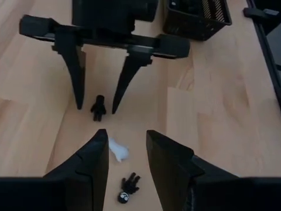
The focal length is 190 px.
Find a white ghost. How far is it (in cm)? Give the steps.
Pixel: (118, 149)
Endpoints: (111, 137), (125, 158)
Size in the image = sqrt((125 - 111)**2 + (158 - 137)**2) = 25 px
True size ~ 3.0 cm
Distance = focal length * true size / size in the image = 190 * 3.0 / 25 = 22.8 cm
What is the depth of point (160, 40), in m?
0.19
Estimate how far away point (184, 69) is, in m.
0.32
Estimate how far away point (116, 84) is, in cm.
28.3
